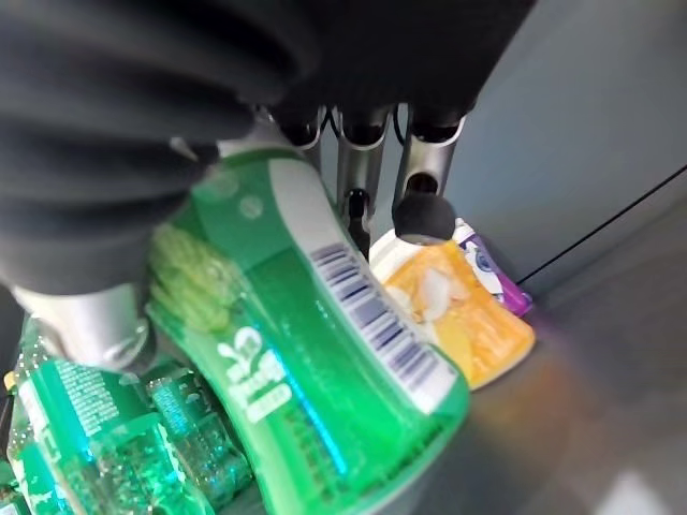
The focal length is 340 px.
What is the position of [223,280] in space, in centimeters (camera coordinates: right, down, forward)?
(-2.1, 0.1, 6.7)

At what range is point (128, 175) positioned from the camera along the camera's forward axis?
0.052 m

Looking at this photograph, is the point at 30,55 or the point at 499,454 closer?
the point at 30,55

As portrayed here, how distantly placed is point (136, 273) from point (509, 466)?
0.101 meters

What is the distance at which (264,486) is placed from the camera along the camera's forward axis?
70mm

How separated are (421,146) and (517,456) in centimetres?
9.2

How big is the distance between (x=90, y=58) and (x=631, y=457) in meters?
0.110

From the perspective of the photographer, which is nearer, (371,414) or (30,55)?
(30,55)

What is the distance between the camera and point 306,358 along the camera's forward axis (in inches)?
2.58

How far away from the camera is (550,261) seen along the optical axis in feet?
0.768

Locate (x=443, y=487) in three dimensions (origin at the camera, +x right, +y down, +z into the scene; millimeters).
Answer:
(34, 62, 99)

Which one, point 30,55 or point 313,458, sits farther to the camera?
point 313,458

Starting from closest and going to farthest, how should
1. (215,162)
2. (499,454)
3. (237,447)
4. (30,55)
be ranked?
(30,55)
(215,162)
(499,454)
(237,447)

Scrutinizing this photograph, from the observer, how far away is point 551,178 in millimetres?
231

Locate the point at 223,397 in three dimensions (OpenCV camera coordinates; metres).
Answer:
(-0.021, 0.025, 0.069)

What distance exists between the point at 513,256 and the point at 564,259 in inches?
1.25

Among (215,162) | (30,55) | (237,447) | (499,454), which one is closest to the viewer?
(30,55)

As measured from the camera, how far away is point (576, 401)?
0.305 feet

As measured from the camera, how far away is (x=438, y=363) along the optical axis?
0.072m

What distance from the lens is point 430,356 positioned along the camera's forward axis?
0.072 metres

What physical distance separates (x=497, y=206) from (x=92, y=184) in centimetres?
26.5

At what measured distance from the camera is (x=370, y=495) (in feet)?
0.213

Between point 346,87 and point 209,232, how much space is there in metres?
0.040
